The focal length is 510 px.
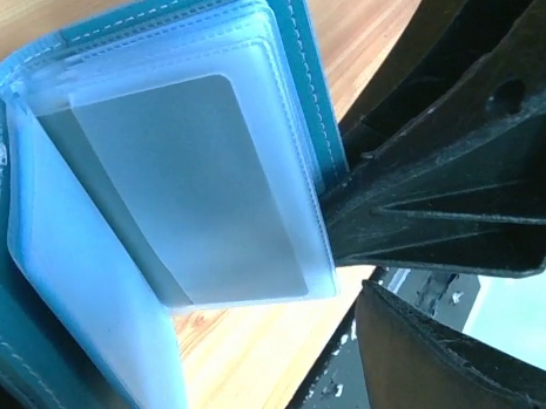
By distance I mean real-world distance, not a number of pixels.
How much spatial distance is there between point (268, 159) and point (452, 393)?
0.066 metres

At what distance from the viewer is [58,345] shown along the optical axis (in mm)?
90

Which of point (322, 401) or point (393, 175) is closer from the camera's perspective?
point (393, 175)

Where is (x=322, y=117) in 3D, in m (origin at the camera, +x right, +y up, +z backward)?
(0.012, 0.022, -0.135)

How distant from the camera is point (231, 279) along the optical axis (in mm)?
158

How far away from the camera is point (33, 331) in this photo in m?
0.083

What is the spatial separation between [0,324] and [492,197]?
12.4 cm

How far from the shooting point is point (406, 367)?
0.353 feet

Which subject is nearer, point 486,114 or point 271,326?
point 486,114

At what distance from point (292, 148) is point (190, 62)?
0.035 m

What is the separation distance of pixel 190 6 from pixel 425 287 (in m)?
0.300

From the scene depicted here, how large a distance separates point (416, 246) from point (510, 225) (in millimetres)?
27

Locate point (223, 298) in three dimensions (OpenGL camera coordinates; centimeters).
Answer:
(-1.6, -3.1, -16.4)

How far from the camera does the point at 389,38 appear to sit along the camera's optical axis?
1.057 ft

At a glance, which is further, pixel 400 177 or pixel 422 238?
pixel 422 238

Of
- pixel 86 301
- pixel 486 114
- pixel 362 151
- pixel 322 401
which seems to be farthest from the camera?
pixel 322 401

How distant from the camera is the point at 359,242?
0.155m

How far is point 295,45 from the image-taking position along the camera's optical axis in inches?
4.66

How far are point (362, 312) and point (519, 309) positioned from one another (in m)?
0.454

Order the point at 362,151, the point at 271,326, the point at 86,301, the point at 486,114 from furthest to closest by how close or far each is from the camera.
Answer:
the point at 271,326
the point at 362,151
the point at 486,114
the point at 86,301

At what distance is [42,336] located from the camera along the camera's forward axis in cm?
8.5

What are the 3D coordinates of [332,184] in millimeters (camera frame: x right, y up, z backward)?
(17, 6, -148)

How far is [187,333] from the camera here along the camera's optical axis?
0.642 feet
